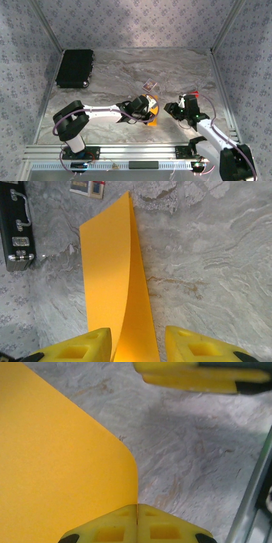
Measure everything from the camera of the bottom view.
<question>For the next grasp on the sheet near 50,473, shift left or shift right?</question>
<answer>Left for the sheet near 50,473.</answer>
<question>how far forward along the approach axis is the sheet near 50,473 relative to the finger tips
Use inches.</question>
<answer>1.3 in.</answer>
